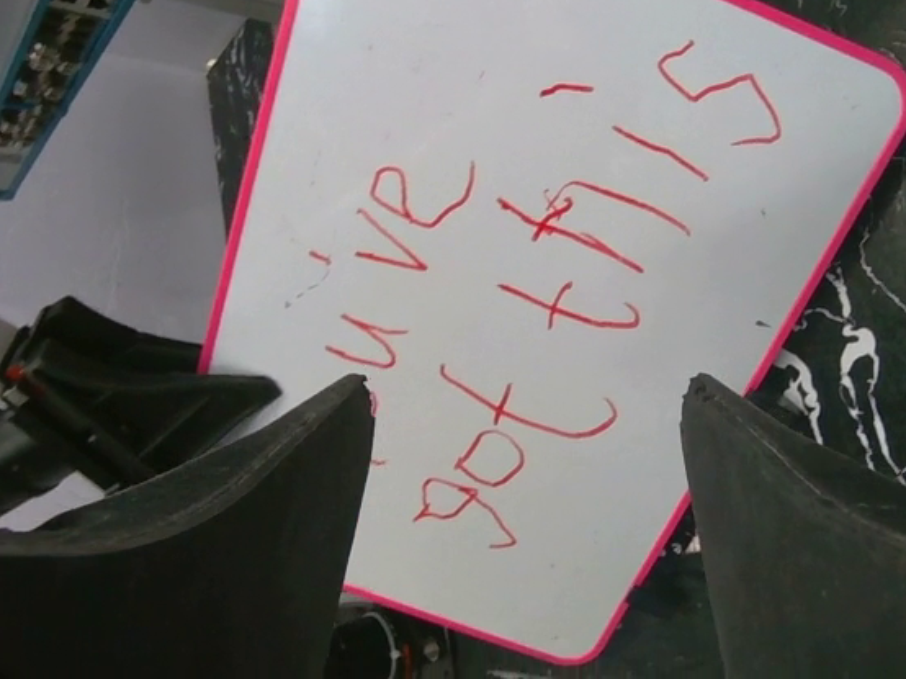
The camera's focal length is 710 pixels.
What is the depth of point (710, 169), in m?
0.356
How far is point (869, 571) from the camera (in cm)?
6.6
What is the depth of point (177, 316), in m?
0.933
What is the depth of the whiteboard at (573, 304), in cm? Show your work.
Real span ≈ 29.9 cm
Edges: (248, 164), (751, 382)
Apparent span = √((751 − 248)² + (382 − 164)²) = 548 px
Distance = focal length × real span ÷ apparent span = 710 × 29.9 ÷ 548 = 38.7 cm
